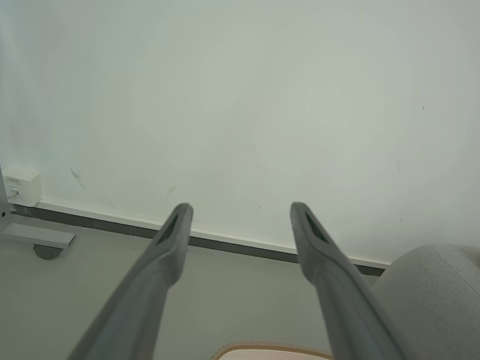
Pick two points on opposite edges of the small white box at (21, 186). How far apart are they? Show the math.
Physical span ≈ 10.1 cm
Endpoints: (20, 169), (24, 205)
Span in pixels = √((24 − 20)² + (205 − 169)²) = 36 px
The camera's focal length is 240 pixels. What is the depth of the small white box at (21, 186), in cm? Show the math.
Distance from the camera = focal length × physical span / span in pixels = 240 × 10.1 / 36 = 67.3 cm
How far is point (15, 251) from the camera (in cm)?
62.3
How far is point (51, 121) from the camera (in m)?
0.609
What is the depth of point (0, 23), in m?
0.500
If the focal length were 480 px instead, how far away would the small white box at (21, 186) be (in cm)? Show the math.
Distance from the camera = focal length × physical span / span in pixels = 480 × 10.1 / 36 = 134.7 cm
